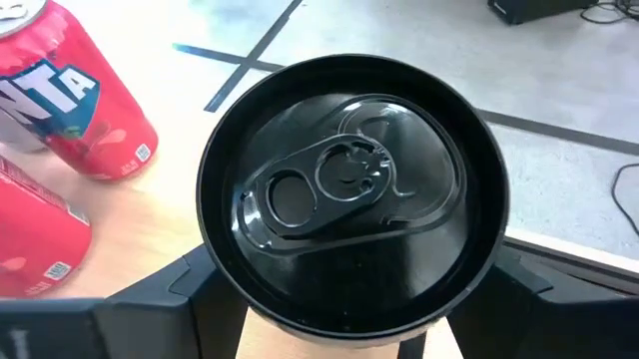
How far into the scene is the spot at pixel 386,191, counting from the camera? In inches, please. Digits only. 3.0
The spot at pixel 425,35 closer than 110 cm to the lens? No.
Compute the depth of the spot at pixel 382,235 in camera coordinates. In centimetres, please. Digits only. 7.7
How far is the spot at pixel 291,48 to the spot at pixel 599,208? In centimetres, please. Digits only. 171.5
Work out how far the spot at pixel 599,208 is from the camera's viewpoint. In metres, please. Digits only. 1.241
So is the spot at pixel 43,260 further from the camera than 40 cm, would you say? No.
